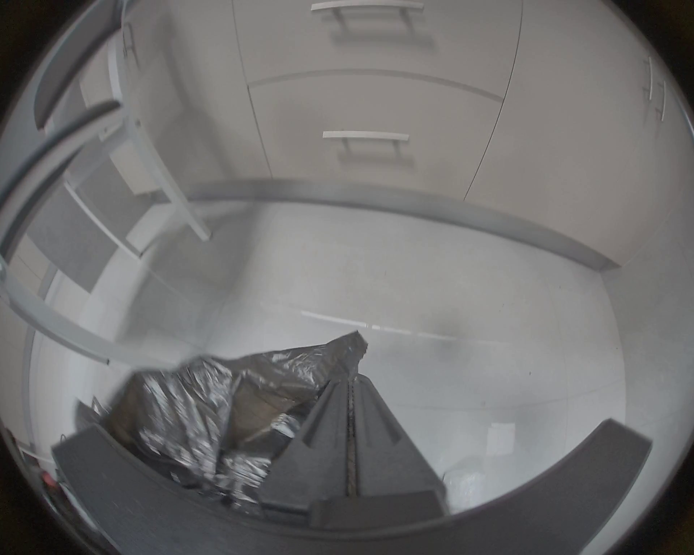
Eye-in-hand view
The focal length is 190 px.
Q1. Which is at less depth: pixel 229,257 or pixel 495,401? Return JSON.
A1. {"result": "pixel 495,401"}

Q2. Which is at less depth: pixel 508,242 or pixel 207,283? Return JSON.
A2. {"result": "pixel 207,283"}

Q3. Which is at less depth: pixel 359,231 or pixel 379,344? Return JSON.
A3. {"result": "pixel 379,344"}

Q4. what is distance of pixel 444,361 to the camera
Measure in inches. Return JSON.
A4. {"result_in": 11.6}

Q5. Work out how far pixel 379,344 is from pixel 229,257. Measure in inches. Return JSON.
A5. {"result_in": 16.2}

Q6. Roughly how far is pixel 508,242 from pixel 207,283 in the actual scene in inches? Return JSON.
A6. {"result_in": 32.8}

